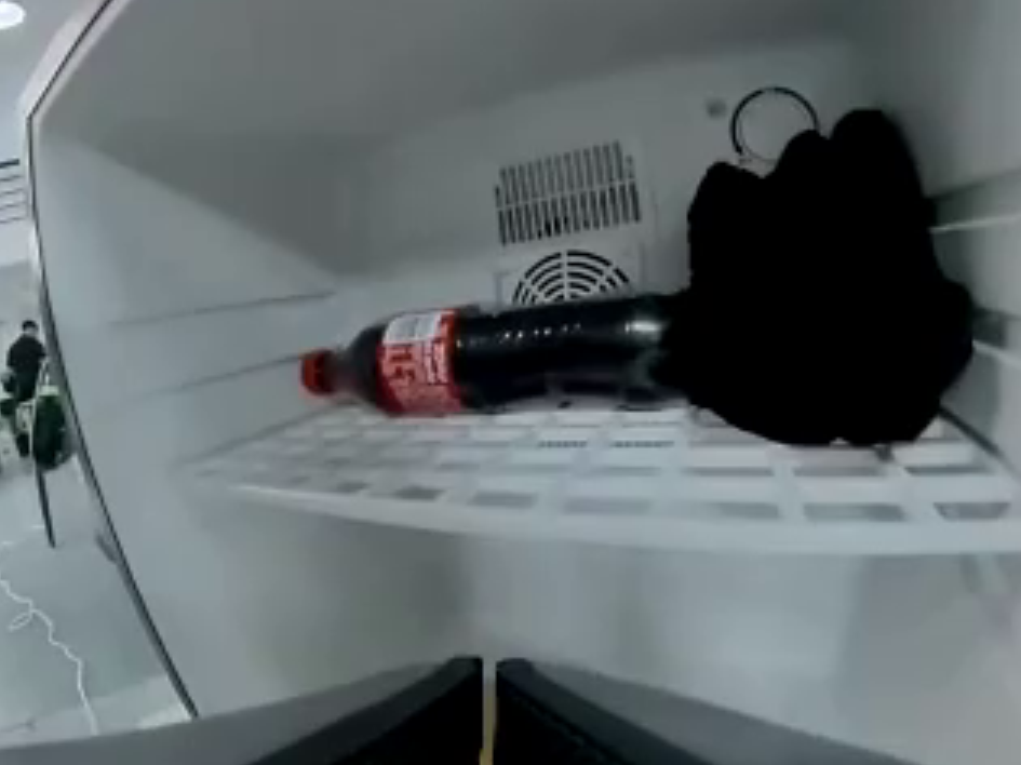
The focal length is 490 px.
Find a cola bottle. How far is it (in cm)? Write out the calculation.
Location: (491, 354)
Endpoints: (490, 309), (496, 409)
Span in pixels = √((496 - 490)² + (409 - 309)²) = 100 px
Actual span ≈ 5.2 cm
Depth = focal length × actual span / span in pixels = 490 × 5.2 / 100 = 25.5 cm
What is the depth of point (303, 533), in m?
0.315
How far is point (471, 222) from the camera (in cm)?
30.2
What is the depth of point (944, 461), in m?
0.121
